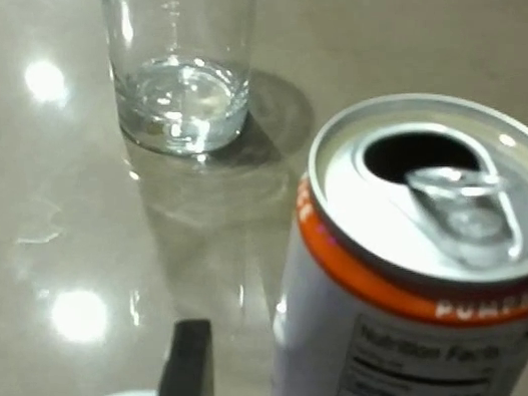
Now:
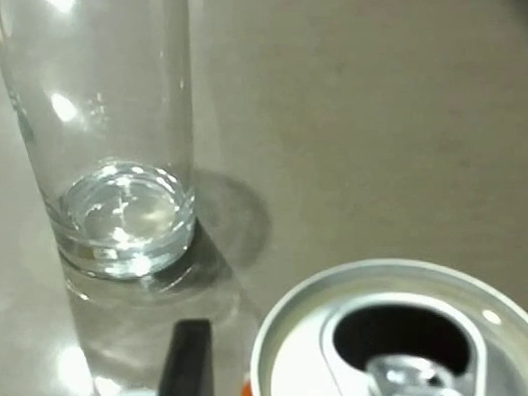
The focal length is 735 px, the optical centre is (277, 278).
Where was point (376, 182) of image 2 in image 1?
[412, 89]
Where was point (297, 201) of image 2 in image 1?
[339, 99]
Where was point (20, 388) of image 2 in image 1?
[90, 239]
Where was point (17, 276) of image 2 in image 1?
[83, 147]
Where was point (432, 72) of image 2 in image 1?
out of view
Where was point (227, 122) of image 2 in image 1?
[273, 29]
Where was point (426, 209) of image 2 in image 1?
hidden
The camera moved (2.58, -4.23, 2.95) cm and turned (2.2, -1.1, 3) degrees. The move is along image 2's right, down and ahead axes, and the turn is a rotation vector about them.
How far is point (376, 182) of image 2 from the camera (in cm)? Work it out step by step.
In image 1: (412, 89)
Lens distortion: small
Without the rotation = (412, 89) rotated by (-2.2, 1.1, -3) degrees = (416, 111)
Parallax in y = 111 - 182 = -71 px
Pixels from centre = 111 - 278 = -167 px
Depth = (focal length · move down - pixels from centre · move ahead) / parallax = (735 · (-4.23) - (-167) · 2.95) / (-71) = (-3109.05 - (-492.65)) / (-71) = -2616.4 / (-71) = 36.9 cm
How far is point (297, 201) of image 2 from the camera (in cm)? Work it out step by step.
In image 1: (339, 99)
Lens distortion: small
Without the rotation = (339, 99) rotated by (-2.2, 1.1, -3) degrees = (344, 125)
Parallax in y = 125 - 201 = -76 px
Pixels from centre = 125 - 278 = -153 px
Depth = (focal length · move down - pixels from centre · move ahead) / parallax = (735 · (-4.23) - (-153) · 2.95) / (-76) = (-3109.05 - (-451.35)) / (-76) = -2657.7 / (-76) = 35.0 cm
